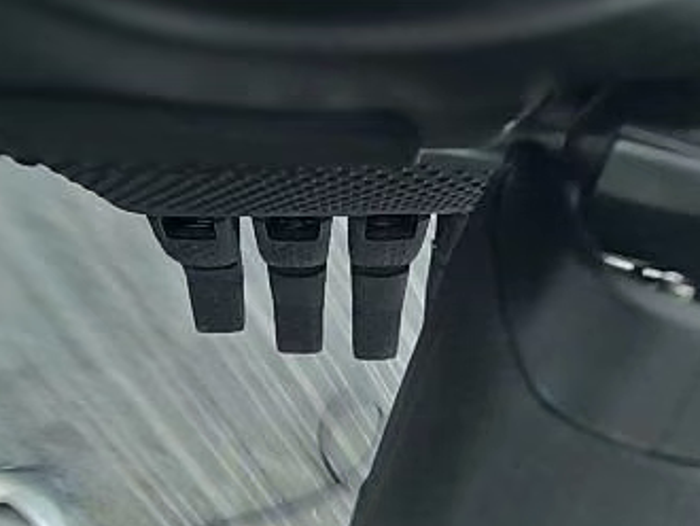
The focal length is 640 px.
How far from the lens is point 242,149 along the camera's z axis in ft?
0.210

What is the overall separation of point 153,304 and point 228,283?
0.511m

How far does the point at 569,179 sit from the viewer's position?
0.058 meters

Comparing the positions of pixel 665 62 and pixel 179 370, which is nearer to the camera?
pixel 665 62

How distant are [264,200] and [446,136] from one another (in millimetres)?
39

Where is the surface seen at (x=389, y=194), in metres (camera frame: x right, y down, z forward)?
(0.005, -0.009, 0.086)

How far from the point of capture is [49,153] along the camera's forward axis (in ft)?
0.218

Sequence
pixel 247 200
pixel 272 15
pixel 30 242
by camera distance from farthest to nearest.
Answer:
pixel 30 242 > pixel 247 200 > pixel 272 15

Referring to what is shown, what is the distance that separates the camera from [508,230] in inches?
2.46

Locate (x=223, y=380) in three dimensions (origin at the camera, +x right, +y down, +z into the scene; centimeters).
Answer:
(-13.5, 12.6, 67.7)

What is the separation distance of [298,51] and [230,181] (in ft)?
0.123

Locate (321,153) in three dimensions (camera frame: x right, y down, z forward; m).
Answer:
(-0.003, -0.011, 0.064)

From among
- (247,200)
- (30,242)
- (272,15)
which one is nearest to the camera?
(272,15)

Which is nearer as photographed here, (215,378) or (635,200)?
(635,200)

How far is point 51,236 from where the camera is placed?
0.582m

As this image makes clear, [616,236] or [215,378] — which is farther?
[215,378]

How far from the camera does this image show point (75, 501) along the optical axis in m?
0.590

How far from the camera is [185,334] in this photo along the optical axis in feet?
2.139

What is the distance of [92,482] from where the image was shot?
0.600 meters

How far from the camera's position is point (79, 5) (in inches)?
1.97

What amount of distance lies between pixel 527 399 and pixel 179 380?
625 millimetres

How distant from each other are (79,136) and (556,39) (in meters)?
0.043
